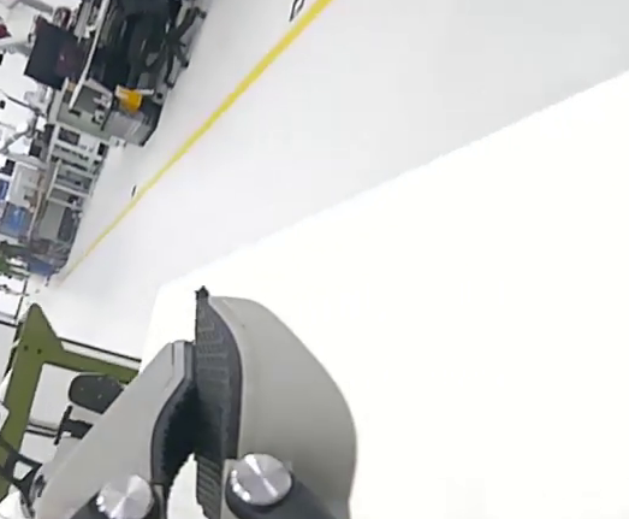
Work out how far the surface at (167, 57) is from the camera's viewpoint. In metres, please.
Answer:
Its depth is about 3.80 m.
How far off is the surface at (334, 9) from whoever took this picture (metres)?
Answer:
2.27 m.
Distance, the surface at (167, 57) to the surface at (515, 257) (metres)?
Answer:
It comes to 3.88 m.
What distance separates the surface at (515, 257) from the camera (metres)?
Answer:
Roughly 0.31 m from the viewpoint.
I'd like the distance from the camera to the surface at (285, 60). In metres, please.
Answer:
Roughly 2.52 m.
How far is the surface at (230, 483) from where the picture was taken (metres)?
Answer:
Depth: 0.08 m.
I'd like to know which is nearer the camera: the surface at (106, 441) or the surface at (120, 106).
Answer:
The nearer one is the surface at (106, 441).
